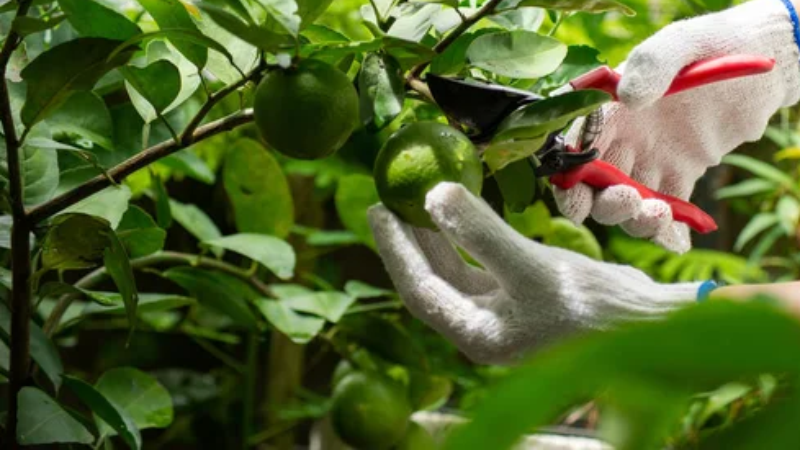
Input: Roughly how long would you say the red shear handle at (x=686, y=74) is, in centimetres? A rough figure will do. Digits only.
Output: 12
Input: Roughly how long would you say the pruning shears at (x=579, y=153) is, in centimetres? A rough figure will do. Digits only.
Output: 19
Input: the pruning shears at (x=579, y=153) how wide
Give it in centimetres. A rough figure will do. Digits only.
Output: 6
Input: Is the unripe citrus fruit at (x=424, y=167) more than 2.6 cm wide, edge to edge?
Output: yes
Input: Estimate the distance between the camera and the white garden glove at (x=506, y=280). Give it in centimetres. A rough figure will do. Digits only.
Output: 97
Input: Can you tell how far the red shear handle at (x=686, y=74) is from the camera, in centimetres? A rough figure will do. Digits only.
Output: 110
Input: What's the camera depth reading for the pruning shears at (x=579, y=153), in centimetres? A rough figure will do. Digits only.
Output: 102
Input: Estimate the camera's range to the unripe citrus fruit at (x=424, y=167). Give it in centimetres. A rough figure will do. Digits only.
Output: 90
